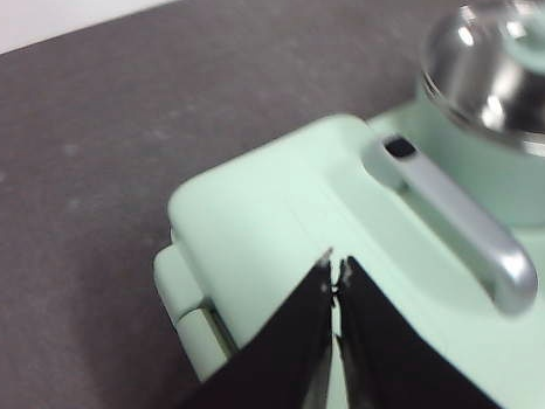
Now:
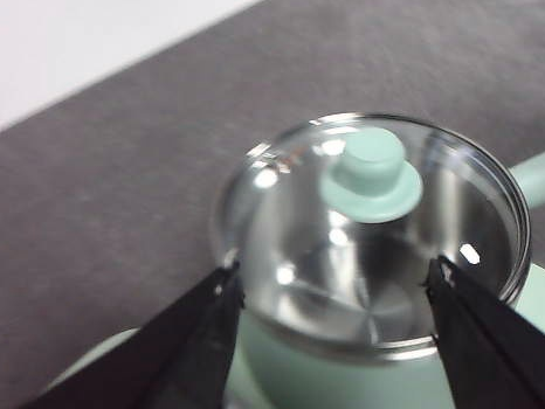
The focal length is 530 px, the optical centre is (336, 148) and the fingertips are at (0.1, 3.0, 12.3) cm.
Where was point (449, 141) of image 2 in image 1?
out of view
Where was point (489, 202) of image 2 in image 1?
out of view
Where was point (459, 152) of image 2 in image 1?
out of view
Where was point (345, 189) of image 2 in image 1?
[524, 49]
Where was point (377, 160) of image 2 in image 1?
out of view
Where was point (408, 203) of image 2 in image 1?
out of view
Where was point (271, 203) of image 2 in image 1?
[463, 59]
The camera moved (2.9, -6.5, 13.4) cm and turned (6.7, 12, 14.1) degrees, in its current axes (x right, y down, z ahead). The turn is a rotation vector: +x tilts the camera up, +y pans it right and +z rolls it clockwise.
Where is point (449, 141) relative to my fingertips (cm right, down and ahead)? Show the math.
Same point in image 1: out of view, so can't triangulate
Depth by eye ≈ 30.6 cm
Right of the camera = (x − centre x) × depth / focal length = (449 − 336) × 30.6 / 530 = 6.5 cm
Down from the camera = (y − centre y) × depth / focal length = (141 − 148) × 30.6 / 530 = -0.4 cm
Offset = (right, down, depth) − fingertips = (6.5, -0.4, 30.6) − (0.1, 3.0, 12.3) = (6.4, -3.4, 18.3) cm
Would closing now pinch that exact spot? no
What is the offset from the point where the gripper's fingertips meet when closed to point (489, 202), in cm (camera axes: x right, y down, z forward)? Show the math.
Same point in image 1: out of view, so can't triangulate
Depth by eye ≈ 28.5 cm
Right of the camera = (x − centre x) × depth / focal length = (489 − 336) × 28.5 / 530 = 8.2 cm
Down from the camera = (y − centre y) × depth / focal length = (202 − 148) × 28.5 / 530 = 2.9 cm
Offset = (right, down, depth) − fingertips = (8.2, 2.9, 28.5) − (0.1, 3.0, 12.3) = (8.1, -0.1, 16.2) cm
Would closing now pinch that exact spot? no
